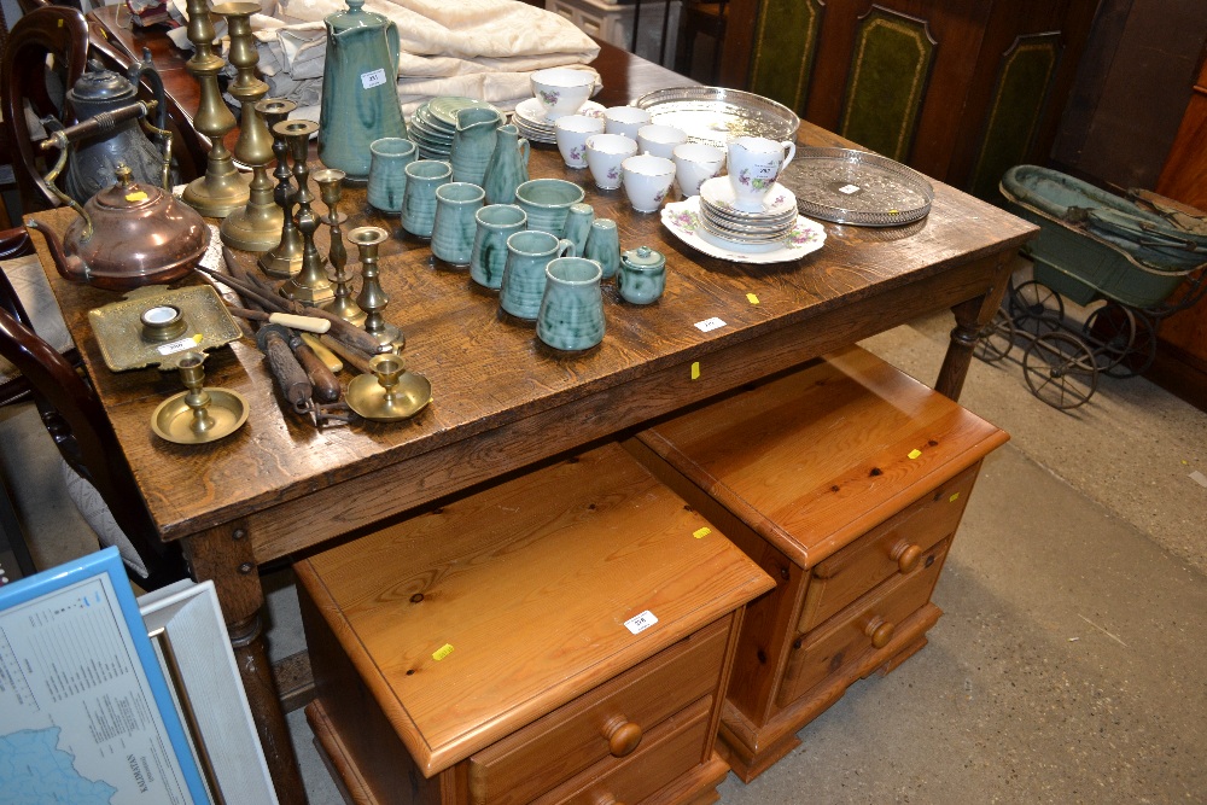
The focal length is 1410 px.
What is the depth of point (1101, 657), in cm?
243.7
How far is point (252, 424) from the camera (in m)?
1.634
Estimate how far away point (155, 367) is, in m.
1.700
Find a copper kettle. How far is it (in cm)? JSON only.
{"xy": [124, 232], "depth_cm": 176.3}
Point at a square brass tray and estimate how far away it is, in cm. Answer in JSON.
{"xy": [161, 354], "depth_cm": 166.8}
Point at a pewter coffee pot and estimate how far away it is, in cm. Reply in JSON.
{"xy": [118, 136], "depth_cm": 200.8}
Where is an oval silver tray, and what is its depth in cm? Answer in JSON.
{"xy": [719, 114], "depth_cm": 245.7}
